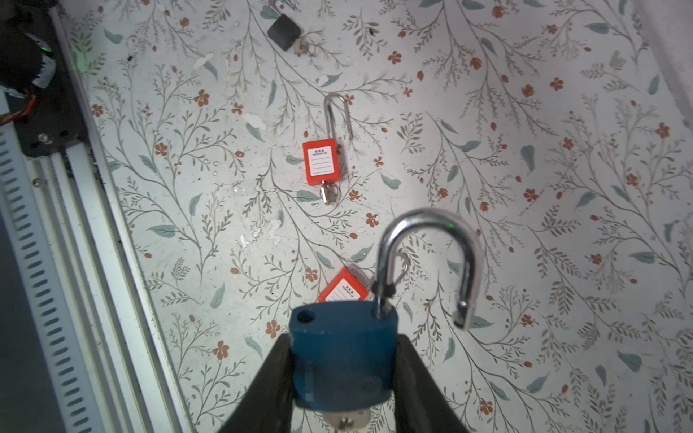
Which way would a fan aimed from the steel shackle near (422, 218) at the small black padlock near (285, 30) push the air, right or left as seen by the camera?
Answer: left
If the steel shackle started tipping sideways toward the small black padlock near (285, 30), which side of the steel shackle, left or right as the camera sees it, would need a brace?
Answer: left
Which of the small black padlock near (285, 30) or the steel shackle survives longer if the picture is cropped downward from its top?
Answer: the steel shackle
